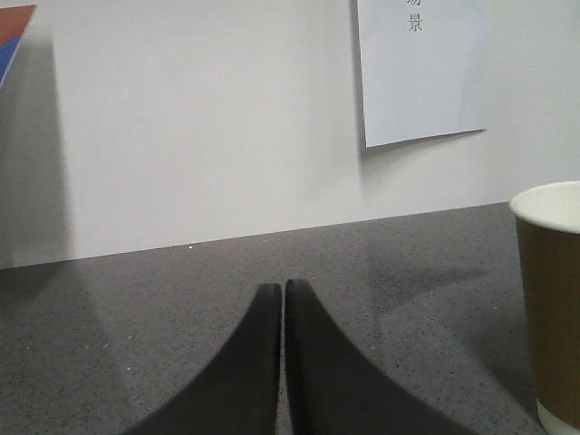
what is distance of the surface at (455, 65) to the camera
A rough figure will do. approximately 0.62 meters
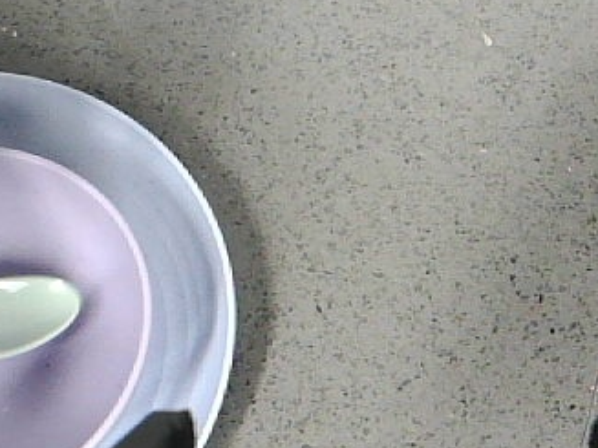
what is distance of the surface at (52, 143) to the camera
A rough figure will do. approximately 0.40 meters
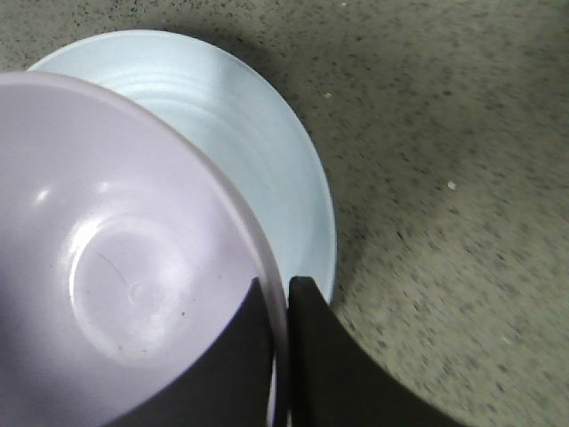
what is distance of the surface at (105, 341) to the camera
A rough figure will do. approximately 0.15 meters
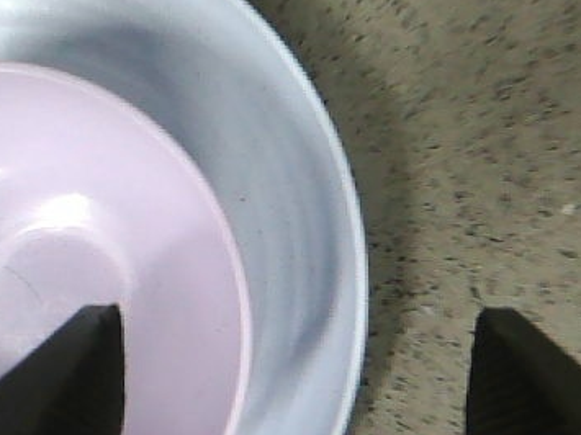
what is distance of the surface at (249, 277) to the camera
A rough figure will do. approximately 0.24 meters
